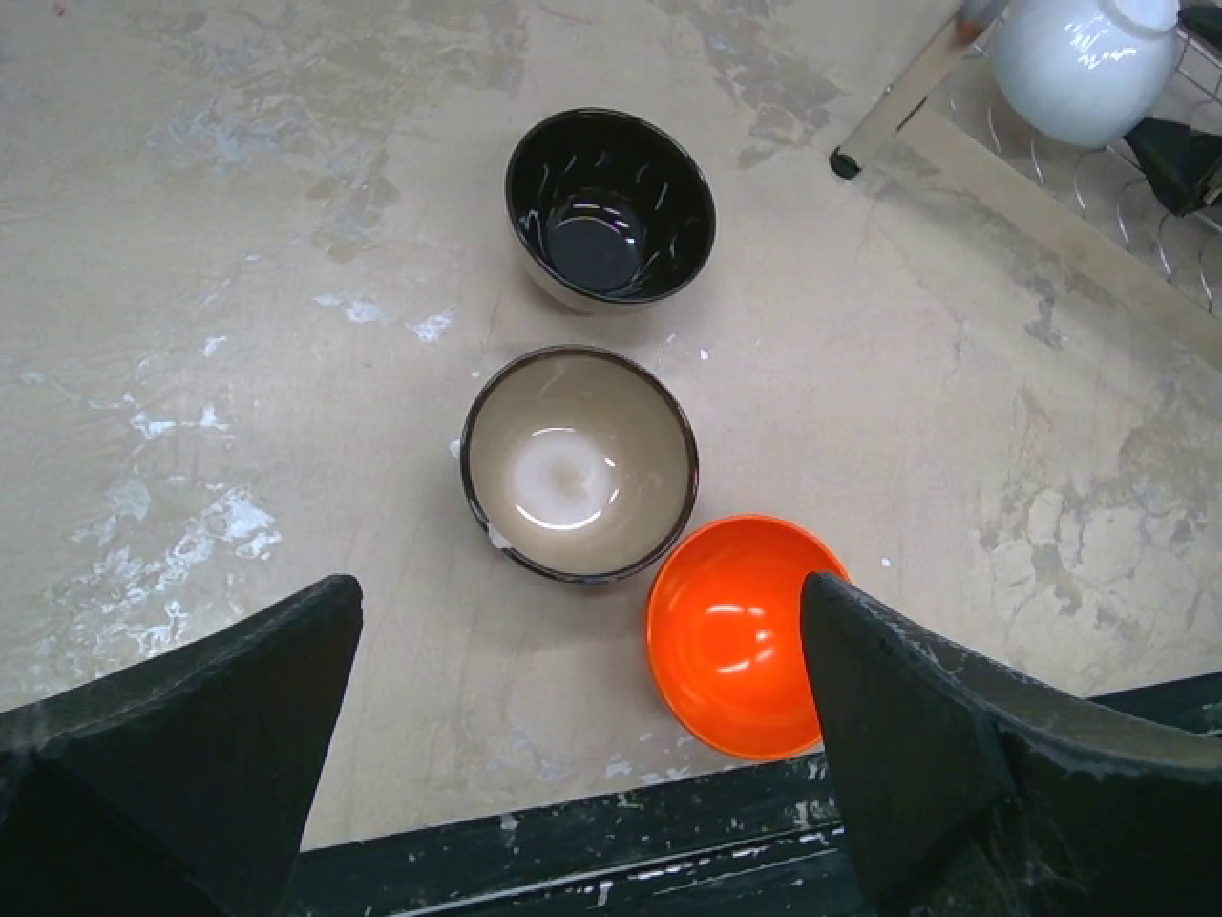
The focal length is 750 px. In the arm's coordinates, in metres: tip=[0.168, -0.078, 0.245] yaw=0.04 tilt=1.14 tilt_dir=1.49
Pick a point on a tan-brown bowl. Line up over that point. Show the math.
Tan-brown bowl: at (579, 459)
Where the gripper would land: (473, 649)
Gap right in the picture: about 0.048 m
Gap up in the picture: about 0.097 m
Picture right, in the arm's axes = (cos(yaw), sin(yaw)) = (cos(0.04), sin(0.04)) = (0.999, 0.040)
Picture up, in the arm's axes = (-sin(yaw), cos(yaw)) = (-0.040, 0.999)
Move = gap right * picture right + gap up * picture up = 0.048 * (0.999, 0.040) + 0.097 * (-0.040, 0.999) = (0.044, 0.099) m
Target = tip + move = (0.168, -0.078) + (0.044, 0.099) = (0.212, 0.021) m
Length of the move = sqrt(0.044^2 + 0.099^2) = 0.108 m
Lined up before the move (within 0.02 m)? 0.108 >= 0.02, so no
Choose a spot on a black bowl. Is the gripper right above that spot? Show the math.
Black bowl: at (613, 214)
Where the gripper would land: (473, 649)
Gap right in the picture: about 0.064 m
Gap up in the picture: about 0.243 m
Picture right, in the arm's axes = (cos(yaw), sin(yaw)) = (cos(0.04), sin(0.04)) = (0.999, 0.040)
Picture up, in the arm's axes = (-sin(yaw), cos(yaw)) = (-0.040, 0.999)
Move = gap right * picture right + gap up * picture up = 0.064 * (0.999, 0.040) + 0.243 * (-0.040, 0.999) = (0.054, 0.245) m
Target = tip + move = (0.168, -0.078) + (0.054, 0.245) = (0.222, 0.167) m
Length of the move = sqrt(0.054^2 + 0.245^2) = 0.251 m
Lined up (within 0.02 m)? 0.251 >= 0.02, so no
